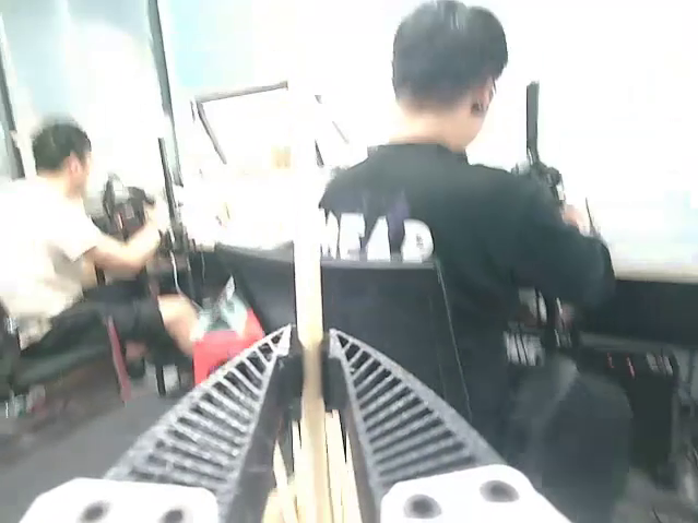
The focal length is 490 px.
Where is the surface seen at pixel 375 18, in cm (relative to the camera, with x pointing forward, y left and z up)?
(220.8, -11.8, 108.9)

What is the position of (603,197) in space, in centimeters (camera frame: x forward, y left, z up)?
(178.3, -92.7, 23.5)

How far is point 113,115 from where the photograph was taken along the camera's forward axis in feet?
9.19

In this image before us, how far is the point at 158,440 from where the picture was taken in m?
0.09

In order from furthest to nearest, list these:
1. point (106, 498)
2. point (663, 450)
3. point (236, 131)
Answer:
point (236, 131) > point (663, 450) > point (106, 498)

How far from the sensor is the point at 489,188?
2.241 ft

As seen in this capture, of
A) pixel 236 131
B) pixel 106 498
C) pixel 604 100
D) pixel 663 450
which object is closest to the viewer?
pixel 106 498

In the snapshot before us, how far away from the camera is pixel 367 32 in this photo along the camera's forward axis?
7.340 ft

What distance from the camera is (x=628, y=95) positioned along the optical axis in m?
1.69

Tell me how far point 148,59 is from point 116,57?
16.4cm

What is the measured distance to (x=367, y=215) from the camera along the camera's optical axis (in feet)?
2.33

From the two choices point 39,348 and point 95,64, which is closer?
point 39,348

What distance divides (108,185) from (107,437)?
5.352 feet

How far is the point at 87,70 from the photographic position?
8.940ft

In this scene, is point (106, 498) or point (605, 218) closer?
point (106, 498)

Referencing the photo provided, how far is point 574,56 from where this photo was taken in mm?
1753

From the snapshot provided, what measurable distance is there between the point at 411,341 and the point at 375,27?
75.01 inches

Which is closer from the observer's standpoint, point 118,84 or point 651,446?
point 651,446

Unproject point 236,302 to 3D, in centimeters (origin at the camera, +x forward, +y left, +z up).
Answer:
(201.2, 45.7, -16.9)

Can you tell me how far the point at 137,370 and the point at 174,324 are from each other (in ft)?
1.03

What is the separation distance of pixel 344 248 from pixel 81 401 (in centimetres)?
202.3

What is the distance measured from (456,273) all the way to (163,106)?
2609mm

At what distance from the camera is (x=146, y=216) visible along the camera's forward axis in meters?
2.10
